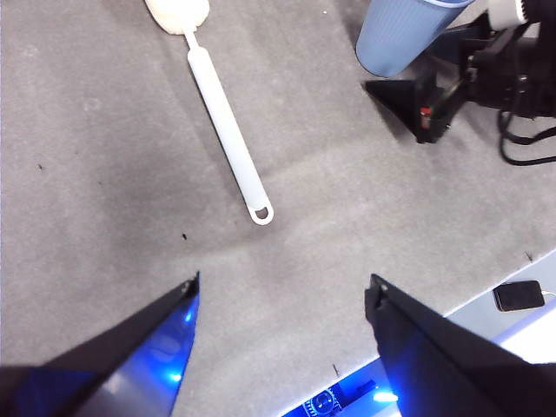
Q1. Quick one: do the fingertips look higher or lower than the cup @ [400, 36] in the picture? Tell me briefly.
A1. In the picture, the fingertips appear lower than the cup @ [400, 36].

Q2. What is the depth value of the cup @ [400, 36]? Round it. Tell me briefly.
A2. I'd estimate 36 cm.

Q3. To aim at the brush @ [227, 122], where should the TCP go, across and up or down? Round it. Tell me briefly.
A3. Shift it 5 cm left and 2 cm up.

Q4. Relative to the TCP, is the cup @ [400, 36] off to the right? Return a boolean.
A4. true

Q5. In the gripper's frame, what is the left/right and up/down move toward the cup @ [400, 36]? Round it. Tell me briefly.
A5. You'd move 11 cm right and 9 cm up.

